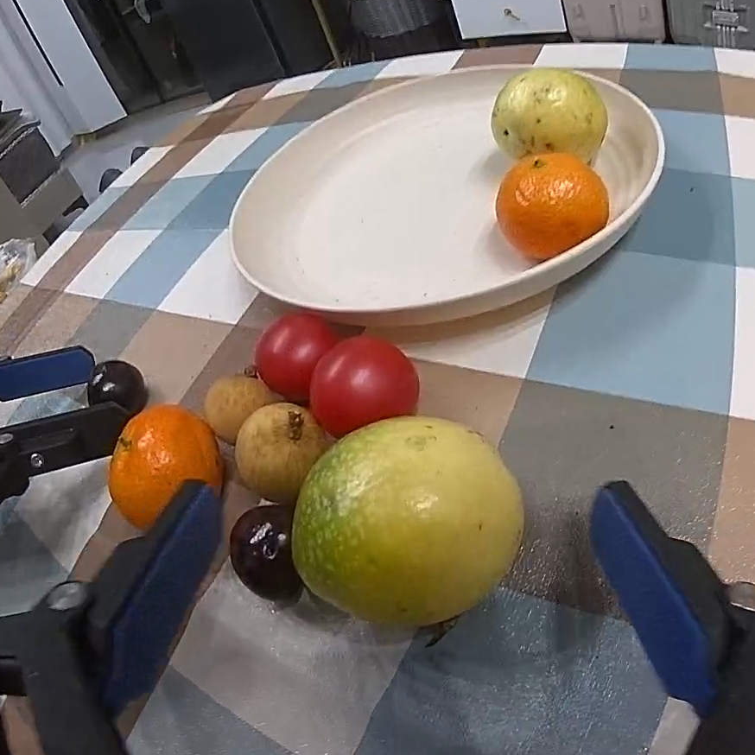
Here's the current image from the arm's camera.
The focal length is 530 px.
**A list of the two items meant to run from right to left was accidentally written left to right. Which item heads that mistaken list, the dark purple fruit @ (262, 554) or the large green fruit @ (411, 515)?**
the dark purple fruit

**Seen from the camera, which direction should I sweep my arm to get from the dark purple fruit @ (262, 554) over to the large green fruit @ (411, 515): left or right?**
right

